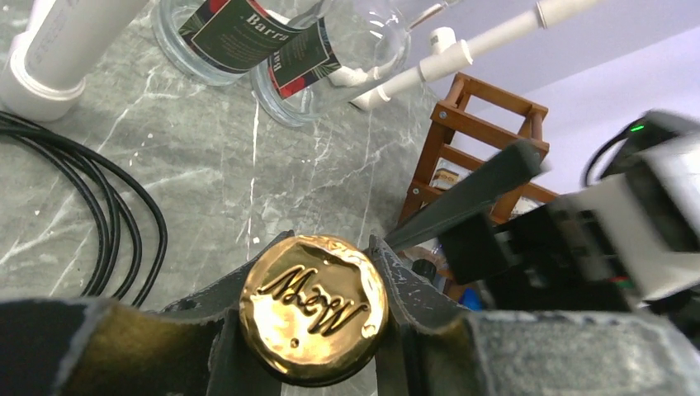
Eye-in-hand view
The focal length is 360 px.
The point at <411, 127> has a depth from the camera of 69.7 centimetres.
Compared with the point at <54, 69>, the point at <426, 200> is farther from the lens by 26.9 centimetres.
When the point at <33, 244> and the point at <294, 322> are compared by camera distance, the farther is the point at <33, 244>.
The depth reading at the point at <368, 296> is 8.6 centimetres.
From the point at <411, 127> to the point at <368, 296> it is 64.3 centimetres.
